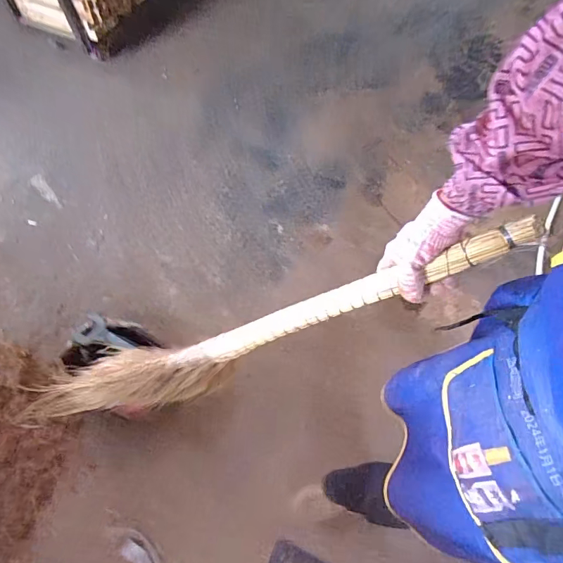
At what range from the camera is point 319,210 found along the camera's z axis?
4.948 ft

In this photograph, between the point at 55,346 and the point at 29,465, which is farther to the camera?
the point at 55,346

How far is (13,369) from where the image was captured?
118.5 cm

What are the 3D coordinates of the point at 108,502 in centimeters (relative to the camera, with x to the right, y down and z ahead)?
(-45.2, 57.6, 107.8)

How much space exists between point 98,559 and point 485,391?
104.3 cm

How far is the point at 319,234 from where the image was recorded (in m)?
1.456

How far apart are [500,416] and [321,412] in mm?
808

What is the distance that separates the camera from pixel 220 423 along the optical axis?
1155 millimetres

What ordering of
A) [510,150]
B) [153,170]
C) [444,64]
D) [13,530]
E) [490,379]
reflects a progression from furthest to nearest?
[444,64] > [153,170] > [13,530] > [490,379] > [510,150]

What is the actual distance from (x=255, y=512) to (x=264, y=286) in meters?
0.655

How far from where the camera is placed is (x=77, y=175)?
1.426 m

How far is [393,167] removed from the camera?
5.238 ft

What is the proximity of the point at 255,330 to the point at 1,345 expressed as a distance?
0.964 meters

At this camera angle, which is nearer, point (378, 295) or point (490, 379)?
point (490, 379)

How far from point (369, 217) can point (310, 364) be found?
2.078ft

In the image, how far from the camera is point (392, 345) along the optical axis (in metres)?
1.177

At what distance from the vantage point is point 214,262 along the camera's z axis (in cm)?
138.5

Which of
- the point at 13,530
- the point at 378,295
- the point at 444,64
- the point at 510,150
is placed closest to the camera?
the point at 510,150

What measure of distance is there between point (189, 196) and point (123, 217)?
0.236 meters

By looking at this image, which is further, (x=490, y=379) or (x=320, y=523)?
(x=320, y=523)

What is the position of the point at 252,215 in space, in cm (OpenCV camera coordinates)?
(-10.1, -23.3, 146.8)

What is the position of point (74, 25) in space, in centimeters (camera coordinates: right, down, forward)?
(-71.5, -88.3, 142.9)

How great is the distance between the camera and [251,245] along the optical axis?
1.423 meters
